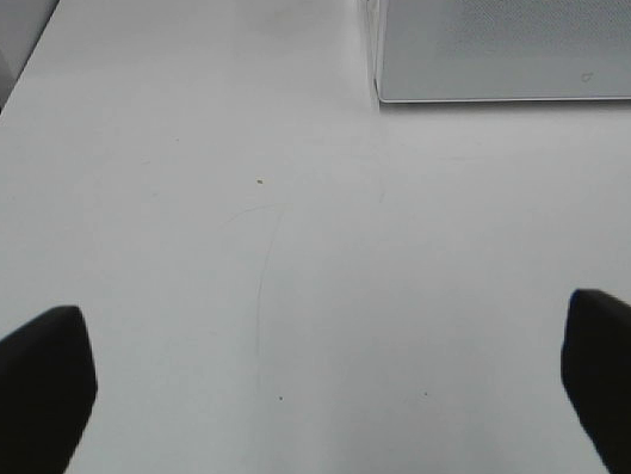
Query: In this photo, does pixel (564, 302) lie less than 30 centimetres from the point the shot was taken from? (yes/no)
Result: no
Query: Pixel (444, 226) or pixel (277, 450): which one is nearer the camera?
Result: pixel (277, 450)
Query: What distance separates pixel (484, 195) from the camera?
Result: 46.7 centimetres
Query: From this vantage point, how far off is pixel (278, 257)?
Result: 43.7 centimetres
Query: distance camera pixel (334, 242)
Result: 44.3 centimetres
